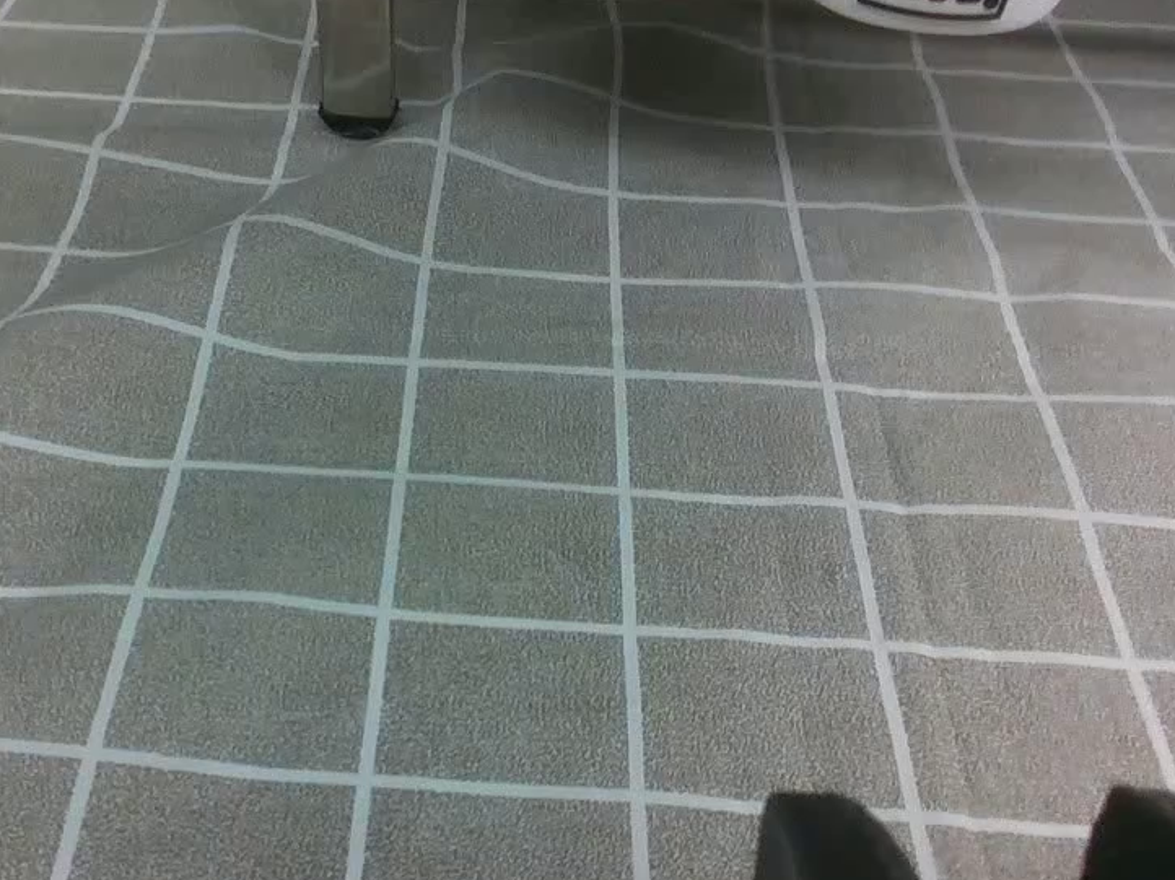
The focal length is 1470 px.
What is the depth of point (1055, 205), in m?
0.396
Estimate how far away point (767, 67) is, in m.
0.444
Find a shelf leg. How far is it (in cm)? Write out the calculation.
Location: (357, 38)
Opposite edges: (315, 40), (395, 38)
Size in the image = sqrt((395 - 315)**2 + (40 - 38)**2) = 80 px
Actual size ~ 2.1 cm
Depth = focal length * actual size / size in the image = 1470 * 2.1 / 80 = 38.6 cm
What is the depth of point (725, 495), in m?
0.311
